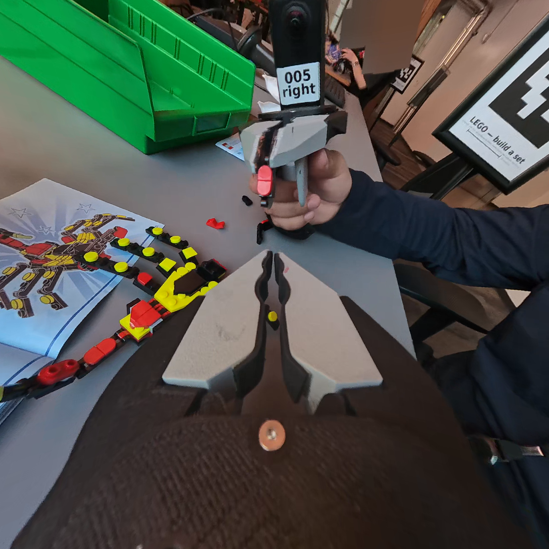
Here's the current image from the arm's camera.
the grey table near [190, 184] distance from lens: 275 mm
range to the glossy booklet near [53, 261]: 156 mm
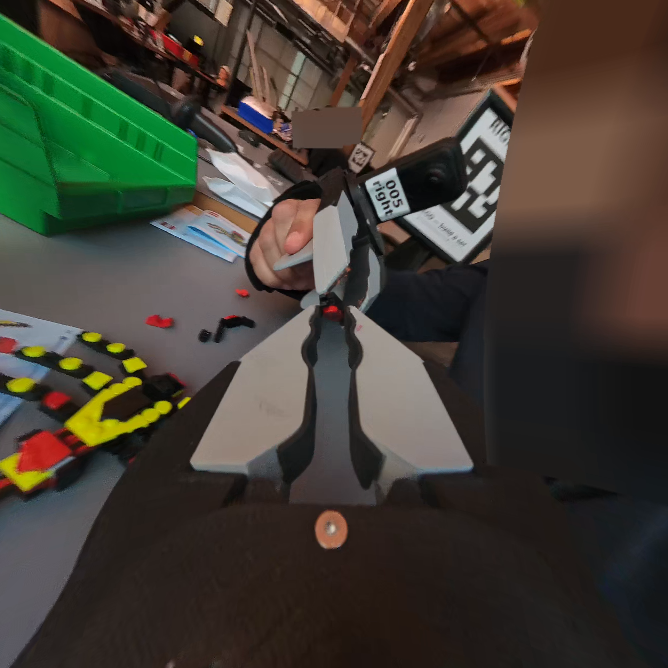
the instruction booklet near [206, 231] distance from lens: 394 mm
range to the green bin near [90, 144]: 370 mm
